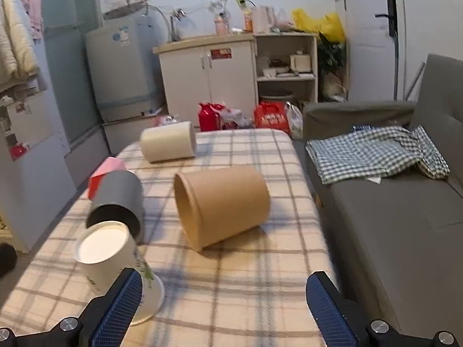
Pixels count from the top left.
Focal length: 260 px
<question>With y measured downward from the top of the image, whose center has the higher y number, the brown cup @ [219, 203] or the white cylinder @ [172, 141]?
(1) the white cylinder
(2) the brown cup</question>
<answer>2</answer>
<question>Would someone who claims the checked cloth @ [384, 152] lies right of the image centre be mistaken?
(1) yes
(2) no</question>
<answer>2</answer>
<question>To slide the checked cloth @ [384, 152] toward the centre of the photo, which side of it should I push, right or left?
(1) left
(2) right</question>
<answer>2</answer>
